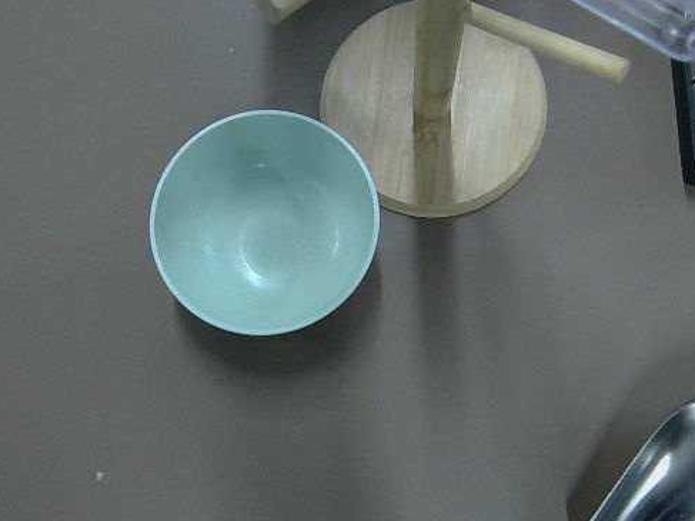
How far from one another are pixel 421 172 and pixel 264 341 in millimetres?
153

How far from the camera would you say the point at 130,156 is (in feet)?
1.526

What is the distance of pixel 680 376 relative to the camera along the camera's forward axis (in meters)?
0.412

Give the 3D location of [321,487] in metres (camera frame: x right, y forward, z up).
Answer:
(-0.016, 0.415, -0.143)

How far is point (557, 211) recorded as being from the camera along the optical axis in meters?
0.436

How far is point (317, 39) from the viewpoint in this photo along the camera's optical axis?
47.1cm

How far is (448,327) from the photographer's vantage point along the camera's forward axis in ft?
1.402

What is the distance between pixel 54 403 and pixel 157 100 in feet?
0.714

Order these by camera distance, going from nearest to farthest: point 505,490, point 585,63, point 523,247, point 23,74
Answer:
point 585,63 < point 505,490 < point 523,247 < point 23,74

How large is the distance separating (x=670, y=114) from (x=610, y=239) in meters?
0.097

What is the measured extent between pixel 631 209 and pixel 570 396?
0.427 feet

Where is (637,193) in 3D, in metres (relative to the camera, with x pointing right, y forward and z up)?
(0.192, 0.434, 0.045)

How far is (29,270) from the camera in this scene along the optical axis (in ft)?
1.494

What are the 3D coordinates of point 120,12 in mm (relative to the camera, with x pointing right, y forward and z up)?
(-165, 485, 180)

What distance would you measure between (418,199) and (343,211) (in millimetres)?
53

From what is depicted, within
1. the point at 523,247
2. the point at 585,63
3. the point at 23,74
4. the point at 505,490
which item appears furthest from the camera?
the point at 23,74

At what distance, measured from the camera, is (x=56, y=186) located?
46.5cm

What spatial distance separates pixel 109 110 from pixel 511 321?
1.032 feet

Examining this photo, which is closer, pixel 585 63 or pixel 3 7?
pixel 585 63

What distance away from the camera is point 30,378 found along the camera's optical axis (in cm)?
44.2

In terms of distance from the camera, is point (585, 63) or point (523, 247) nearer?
point (585, 63)

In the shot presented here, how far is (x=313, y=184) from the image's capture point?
1.411 ft

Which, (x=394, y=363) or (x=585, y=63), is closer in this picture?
(x=585, y=63)
